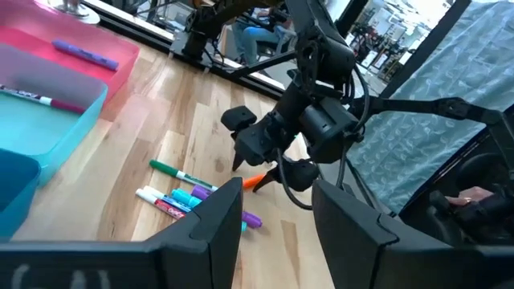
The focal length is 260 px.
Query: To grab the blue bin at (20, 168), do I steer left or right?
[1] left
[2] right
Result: 1
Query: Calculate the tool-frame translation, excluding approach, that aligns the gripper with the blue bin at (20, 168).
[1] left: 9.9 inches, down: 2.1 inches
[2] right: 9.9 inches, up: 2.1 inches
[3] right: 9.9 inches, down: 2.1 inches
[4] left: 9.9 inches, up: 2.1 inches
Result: 1
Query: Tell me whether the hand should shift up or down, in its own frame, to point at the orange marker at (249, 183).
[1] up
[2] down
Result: 2
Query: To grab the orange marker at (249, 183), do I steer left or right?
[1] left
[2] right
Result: 1
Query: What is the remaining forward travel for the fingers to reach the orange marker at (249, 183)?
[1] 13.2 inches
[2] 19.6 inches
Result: 1
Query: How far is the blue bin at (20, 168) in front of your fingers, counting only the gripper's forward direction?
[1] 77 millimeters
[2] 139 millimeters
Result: 2
